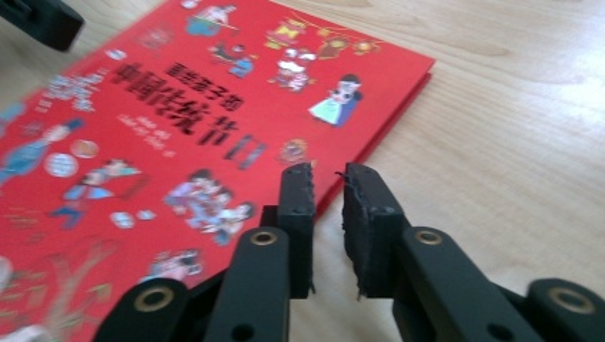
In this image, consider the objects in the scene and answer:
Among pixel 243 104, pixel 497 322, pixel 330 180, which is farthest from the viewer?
pixel 243 104

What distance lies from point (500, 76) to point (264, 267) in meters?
0.15

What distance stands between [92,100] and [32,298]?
97 mm

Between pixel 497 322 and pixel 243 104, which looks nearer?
pixel 497 322

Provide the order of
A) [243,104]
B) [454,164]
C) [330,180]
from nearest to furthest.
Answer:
[330,180]
[454,164]
[243,104]

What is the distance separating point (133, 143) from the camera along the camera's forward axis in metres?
0.14

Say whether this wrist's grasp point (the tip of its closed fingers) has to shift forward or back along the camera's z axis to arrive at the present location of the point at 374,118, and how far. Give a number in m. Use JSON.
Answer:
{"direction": "forward", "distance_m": 0.024}

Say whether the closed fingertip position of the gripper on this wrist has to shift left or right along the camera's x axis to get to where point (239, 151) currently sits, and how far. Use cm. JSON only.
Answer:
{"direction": "left", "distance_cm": 3.6}

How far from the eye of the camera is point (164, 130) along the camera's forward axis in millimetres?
145

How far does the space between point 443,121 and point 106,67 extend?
180 mm

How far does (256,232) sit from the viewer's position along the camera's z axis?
0.07 m

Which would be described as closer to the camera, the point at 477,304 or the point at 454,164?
the point at 477,304

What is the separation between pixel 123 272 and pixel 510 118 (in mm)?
168

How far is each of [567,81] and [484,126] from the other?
47 mm

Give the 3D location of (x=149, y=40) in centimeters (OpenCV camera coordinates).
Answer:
(-9.0, -7.7, 18.2)

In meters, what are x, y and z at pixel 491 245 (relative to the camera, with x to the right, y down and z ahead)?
(0.067, 0.027, 0.109)

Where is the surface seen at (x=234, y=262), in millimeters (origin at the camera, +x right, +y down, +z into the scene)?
(-13, 18, 60)

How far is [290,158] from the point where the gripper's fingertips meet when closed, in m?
0.02

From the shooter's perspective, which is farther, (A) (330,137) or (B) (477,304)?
(A) (330,137)

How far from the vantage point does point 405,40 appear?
0.17m

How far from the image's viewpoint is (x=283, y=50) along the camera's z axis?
0.17 m

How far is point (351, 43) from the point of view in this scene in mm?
163

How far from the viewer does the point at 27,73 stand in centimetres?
19.9

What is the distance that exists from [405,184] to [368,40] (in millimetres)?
83

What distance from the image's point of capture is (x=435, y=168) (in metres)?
0.13

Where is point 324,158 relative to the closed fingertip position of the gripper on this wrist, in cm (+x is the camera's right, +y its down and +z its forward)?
(-0.1, -1.1, 0.1)

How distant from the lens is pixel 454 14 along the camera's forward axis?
0.17m
